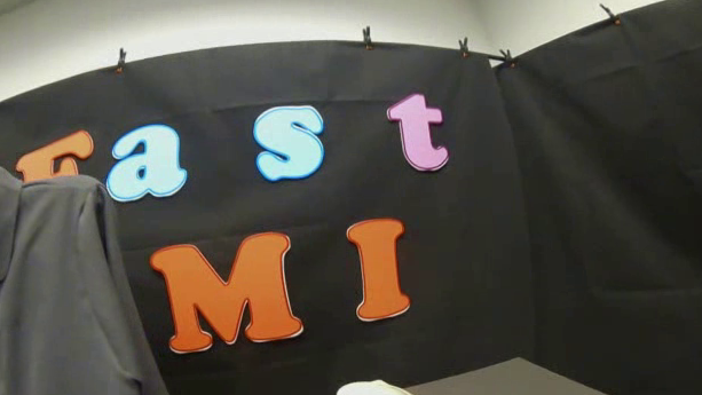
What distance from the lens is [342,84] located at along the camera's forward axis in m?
1.219

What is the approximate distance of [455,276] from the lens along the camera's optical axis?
46.02 inches

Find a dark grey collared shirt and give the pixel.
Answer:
[21, 352]

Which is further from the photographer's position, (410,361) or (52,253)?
(410,361)

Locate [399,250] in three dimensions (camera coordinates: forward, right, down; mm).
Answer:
(1140, 148, 184)

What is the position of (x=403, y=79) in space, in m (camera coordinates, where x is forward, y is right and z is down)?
(1.297, 0.179, -0.499)

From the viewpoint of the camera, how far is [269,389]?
3.033 ft

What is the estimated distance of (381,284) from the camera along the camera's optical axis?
109.9 centimetres

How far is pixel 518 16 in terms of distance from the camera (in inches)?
61.47

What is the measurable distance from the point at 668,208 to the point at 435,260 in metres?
0.766

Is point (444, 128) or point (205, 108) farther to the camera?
point (444, 128)

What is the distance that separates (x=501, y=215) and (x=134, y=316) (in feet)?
3.982

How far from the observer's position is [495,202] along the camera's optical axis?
127.5 centimetres

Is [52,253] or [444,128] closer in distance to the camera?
[52,253]

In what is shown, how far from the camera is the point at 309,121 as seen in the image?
3.768ft

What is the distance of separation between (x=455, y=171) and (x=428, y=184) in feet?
0.410

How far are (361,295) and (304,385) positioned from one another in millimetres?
355

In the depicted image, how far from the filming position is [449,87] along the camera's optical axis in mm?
1354
